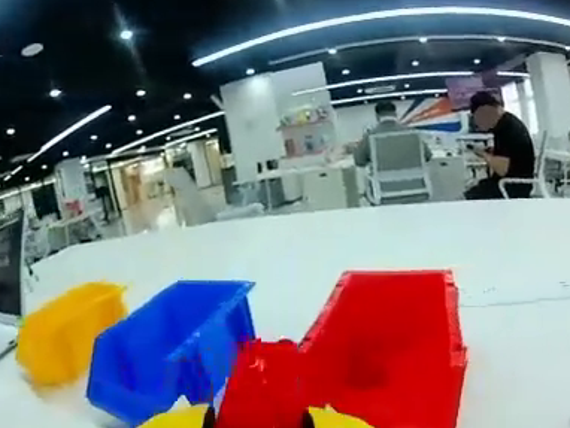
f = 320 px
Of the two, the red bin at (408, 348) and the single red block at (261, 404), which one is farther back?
The red bin.
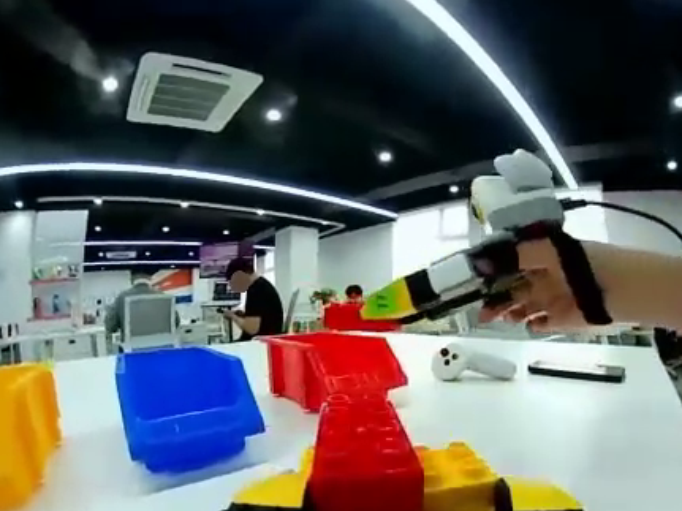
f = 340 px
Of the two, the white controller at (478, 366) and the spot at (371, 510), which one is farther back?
The white controller at (478, 366).
